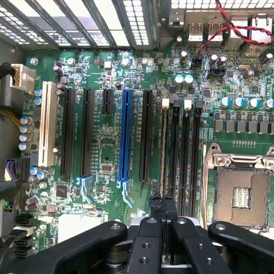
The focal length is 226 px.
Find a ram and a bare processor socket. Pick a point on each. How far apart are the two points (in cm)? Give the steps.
Ram: at (163, 148), depth ≈ 22.3 cm
Bare processor socket: at (241, 197), depth ≈ 21.6 cm
Difference in the image plane ≈ 8.8 cm
Depth difference = 22.3 − 21.6 = 0.7 cm
Straight-line distance = √(difference in the image plane² + depth difference²) = √(8.8² + 0.7²) = 8.8 cm
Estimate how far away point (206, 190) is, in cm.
21.9
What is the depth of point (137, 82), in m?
0.230
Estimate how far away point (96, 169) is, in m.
0.233
